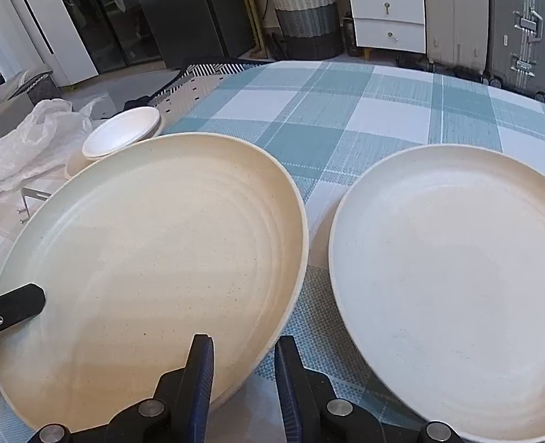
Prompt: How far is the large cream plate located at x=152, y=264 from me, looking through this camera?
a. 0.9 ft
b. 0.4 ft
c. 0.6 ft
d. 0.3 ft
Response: c

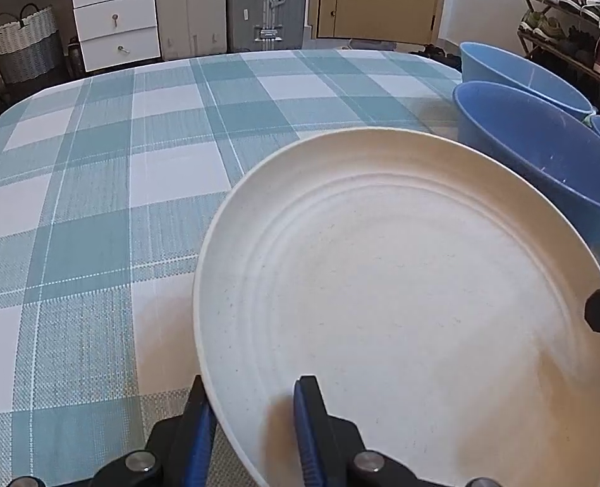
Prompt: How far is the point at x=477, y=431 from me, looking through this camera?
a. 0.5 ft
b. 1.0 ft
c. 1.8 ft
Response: a

